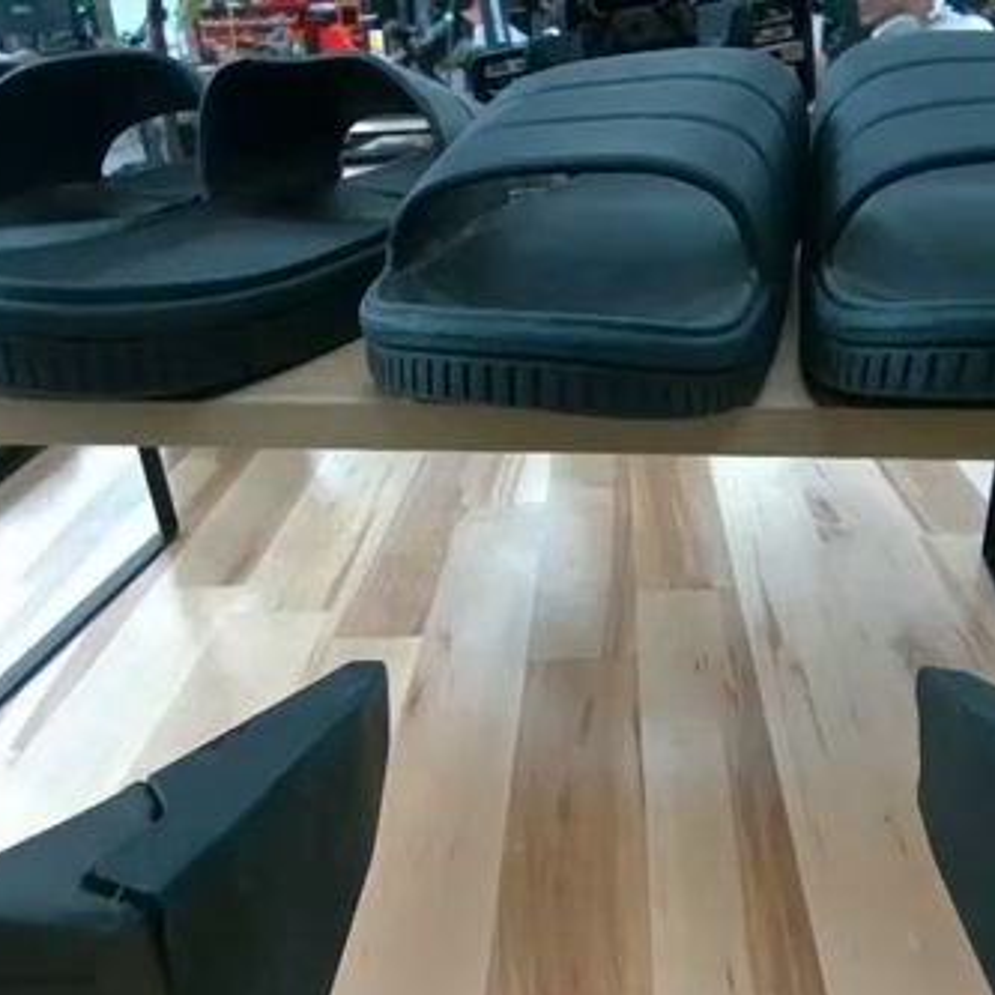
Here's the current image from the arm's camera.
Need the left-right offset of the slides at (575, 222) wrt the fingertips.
Left: 1.2 cm
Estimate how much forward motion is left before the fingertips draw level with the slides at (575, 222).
Around 15.6 cm
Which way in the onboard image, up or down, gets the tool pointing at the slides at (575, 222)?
Up
